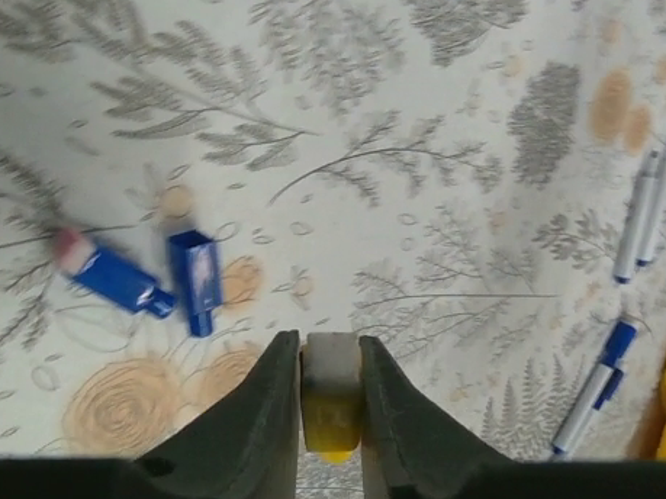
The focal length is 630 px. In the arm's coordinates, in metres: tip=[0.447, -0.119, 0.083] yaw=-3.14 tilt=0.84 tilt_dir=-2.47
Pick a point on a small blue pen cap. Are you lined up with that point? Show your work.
Small blue pen cap: at (192, 248)
Going straight down, the gripper lands at: (200, 270)
Error right in the image ≈ -0.002 m
Error up in the image ≈ 0.008 m
Image right, in the arm's axes = (cos(yaw), sin(yaw)) = (cos(-3.14), sin(-3.14)) = (-1.000, -0.002)
Image up, in the arm's axes = (-sin(yaw), cos(yaw)) = (0.002, -1.000)
Move = error right × image right + error up × image up = -0.002 × (-1.000, -0.002) + 0.008 × (0.002, -1.000) = (0.002, -0.008) m
Target = tip + move = (0.447, -0.119) + (0.002, -0.008) = (0.449, -0.127) m
Length of the move = √(0.002² + (-0.008)²) = 0.008 m
Lined up (within 0.02 m)? 0.008 < 0.02, so yes
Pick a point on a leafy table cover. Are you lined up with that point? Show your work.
Leafy table cover: at (376, 89)
Going straight down, the gripper lands at: (200, 270)
Error right in the image ≈ 0.081 m
Error up in the image ≈ 0.049 m
Image right, in the arm's axes = (cos(yaw), sin(yaw)) = (cos(-3.14), sin(-3.14)) = (-1.000, -0.002)
Image up, in the arm's axes = (-sin(yaw), cos(yaw)) = (0.002, -1.000)
Move = error right × image right + error up × image up = 0.081 × (-1.000, -0.002) + 0.049 × (0.002, -1.000) = (-0.081, -0.049) m
Target = tip + move = (0.447, -0.119) + (-0.081, -0.049) = (0.366, -0.168) m
Length of the move = √((-0.081)² + (-0.049)²) = 0.095 m
Lined up (within 0.02 m)? 0.095 ≥ 0.02, so no
